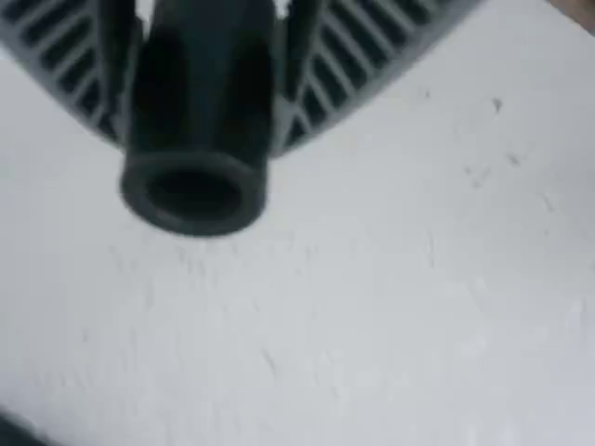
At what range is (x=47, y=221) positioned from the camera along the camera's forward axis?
0.23m

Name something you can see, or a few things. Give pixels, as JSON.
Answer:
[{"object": "black sleeve", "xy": [197, 121]}]

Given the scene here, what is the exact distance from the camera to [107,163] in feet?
0.75
